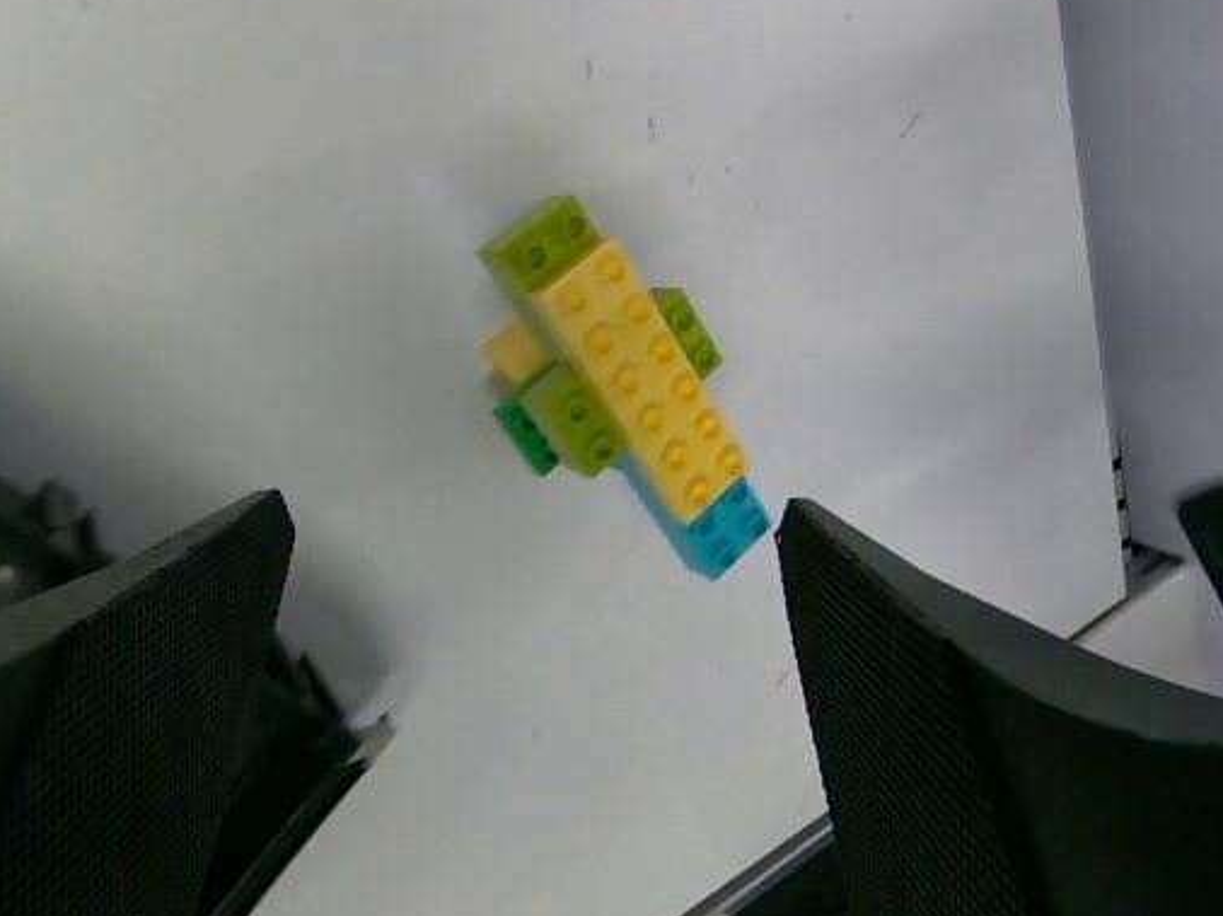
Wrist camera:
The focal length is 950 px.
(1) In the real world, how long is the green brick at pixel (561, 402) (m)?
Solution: roughly 0.035 m
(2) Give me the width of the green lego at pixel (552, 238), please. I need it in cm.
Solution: roughly 2.0 cm
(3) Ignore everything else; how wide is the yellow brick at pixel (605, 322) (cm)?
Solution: roughly 2.9 cm
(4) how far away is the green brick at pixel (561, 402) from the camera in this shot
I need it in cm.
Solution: roughly 30.1 cm
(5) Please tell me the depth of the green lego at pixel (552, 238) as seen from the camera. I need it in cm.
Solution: roughly 28.4 cm
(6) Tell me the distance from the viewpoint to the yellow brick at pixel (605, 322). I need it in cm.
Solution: roughly 28.8 cm
